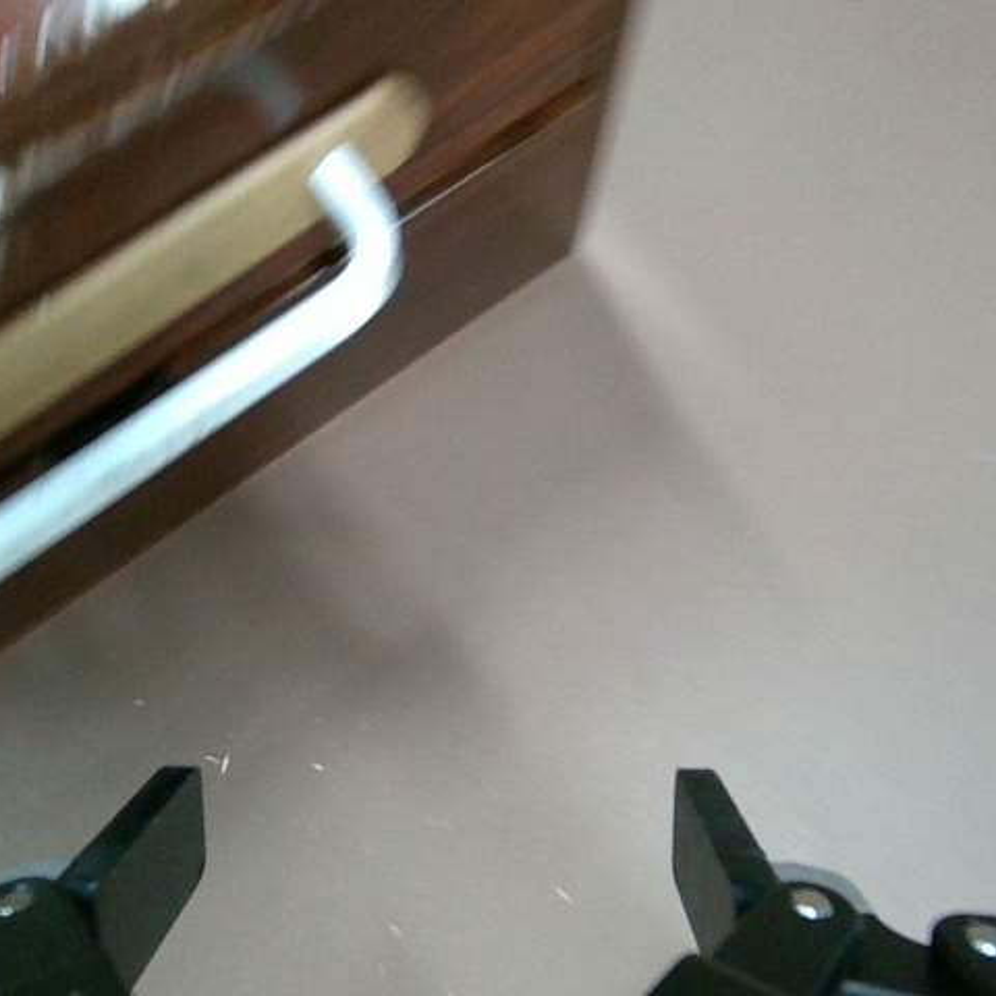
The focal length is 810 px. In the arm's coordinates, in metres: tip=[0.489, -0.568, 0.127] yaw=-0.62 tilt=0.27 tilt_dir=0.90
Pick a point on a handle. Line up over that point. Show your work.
Handle: at (173, 428)
Going straight down, the gripper lands at: (457, 741)
Gap right in the image ≈ -0.053 m
Gap up in the image ≈ 0.078 m
Image right, in the arm's axes = (cos(yaw), sin(yaw)) = (cos(-0.62), sin(-0.62)) = (0.814, -0.581)
Image up, in the arm's axes = (-sin(yaw), cos(yaw)) = (0.581, 0.814)
Move = gap right × image right + gap up × image up = -0.053 × (0.814, -0.581) + 0.078 × (0.581, 0.814) = (0.002, 0.094) m
New position = tip + move = (0.489, -0.568) + (0.002, 0.094) = (0.491, -0.474) m
Length of the move = √(0.002² + 0.094²) = 0.094 m
Lined up before moving (within 0.02 m)? 0.094 ≥ 0.02, so no
